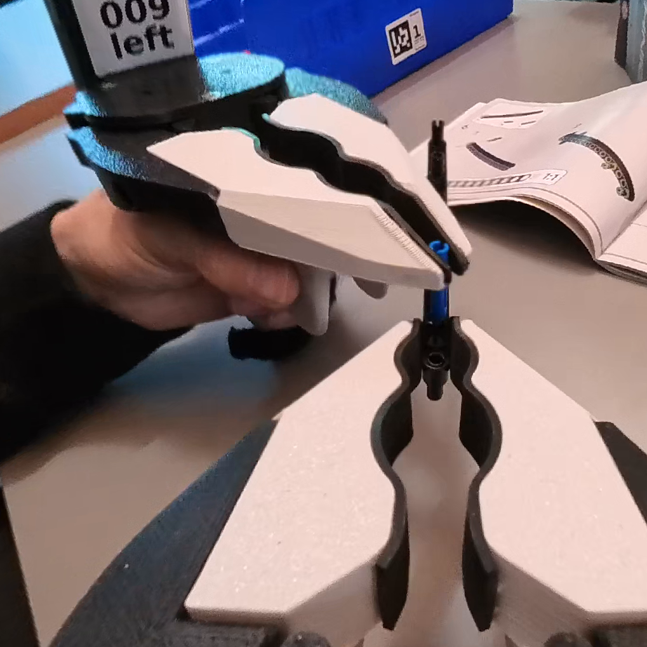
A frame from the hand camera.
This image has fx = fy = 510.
Query: closer to camera: the surface at [142, 309] or the surface at [171, 129]?
Options: the surface at [171, 129] | the surface at [142, 309]
Result: the surface at [171, 129]
Query: Tell me the distance from the viewpoint to the surface at [578, 159].
Options: 245 mm | 366 mm
Result: 245 mm
Query: how far the surface at [94, 468] from the surface at [578, 159]
Options: 280 mm | 612 mm
Result: 280 mm
